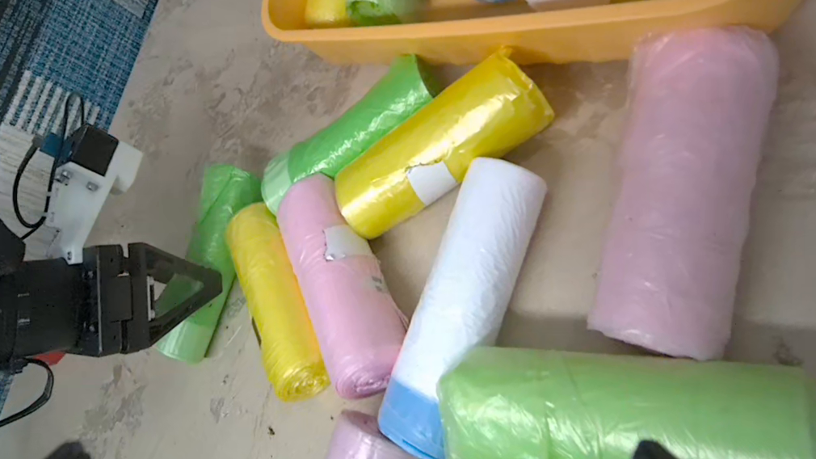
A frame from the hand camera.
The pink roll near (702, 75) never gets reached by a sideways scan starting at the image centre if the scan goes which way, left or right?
Left.
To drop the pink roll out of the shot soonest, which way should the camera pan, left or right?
Left.
